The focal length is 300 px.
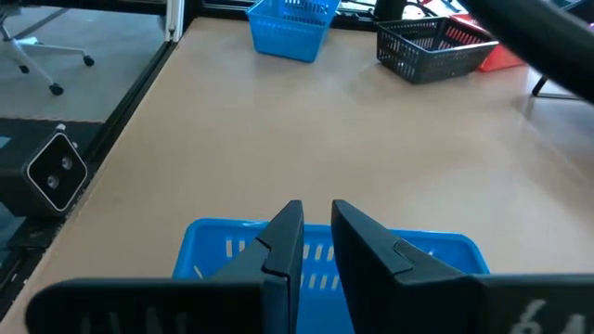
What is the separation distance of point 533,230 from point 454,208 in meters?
0.07

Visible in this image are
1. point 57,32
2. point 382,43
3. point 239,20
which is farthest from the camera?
point 57,32

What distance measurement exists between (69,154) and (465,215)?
12.55 inches

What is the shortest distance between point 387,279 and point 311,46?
0.41 m

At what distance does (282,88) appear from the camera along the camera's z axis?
0.39 m

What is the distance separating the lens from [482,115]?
38.7 cm

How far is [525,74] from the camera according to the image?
50.0cm

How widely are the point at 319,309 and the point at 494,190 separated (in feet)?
0.69

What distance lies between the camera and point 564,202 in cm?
28.4

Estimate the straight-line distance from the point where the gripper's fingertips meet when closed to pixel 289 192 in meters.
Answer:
0.15

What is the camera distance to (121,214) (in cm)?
22.7

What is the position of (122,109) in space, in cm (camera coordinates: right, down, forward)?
(-18.5, -6.2, 32.1)

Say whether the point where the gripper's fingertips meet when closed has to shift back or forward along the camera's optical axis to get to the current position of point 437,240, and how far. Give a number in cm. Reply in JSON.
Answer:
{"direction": "forward", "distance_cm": 5.3}

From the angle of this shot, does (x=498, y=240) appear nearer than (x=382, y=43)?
Yes

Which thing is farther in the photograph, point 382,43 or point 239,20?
point 239,20

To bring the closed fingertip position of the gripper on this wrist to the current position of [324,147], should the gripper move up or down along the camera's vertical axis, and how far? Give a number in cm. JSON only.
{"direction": "up", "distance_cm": 3.9}

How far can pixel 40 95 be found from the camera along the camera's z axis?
1.84 metres

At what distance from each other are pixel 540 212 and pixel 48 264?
391 millimetres

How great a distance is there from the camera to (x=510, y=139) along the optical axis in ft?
1.16

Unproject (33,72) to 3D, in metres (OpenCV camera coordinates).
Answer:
(-1.758, -0.637, 2.009)

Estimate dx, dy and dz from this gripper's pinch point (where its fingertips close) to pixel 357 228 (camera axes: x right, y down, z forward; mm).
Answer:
(6, -2, -27)

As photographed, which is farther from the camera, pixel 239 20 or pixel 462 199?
pixel 239 20

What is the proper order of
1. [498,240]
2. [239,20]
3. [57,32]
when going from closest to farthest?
[498,240] → [239,20] → [57,32]

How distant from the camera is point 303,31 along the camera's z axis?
0.41 meters

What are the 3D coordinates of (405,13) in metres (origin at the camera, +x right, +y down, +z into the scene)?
(0.207, -0.292, 0.568)

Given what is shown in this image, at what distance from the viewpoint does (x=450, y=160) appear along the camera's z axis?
12.36 inches

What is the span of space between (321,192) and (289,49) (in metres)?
0.26
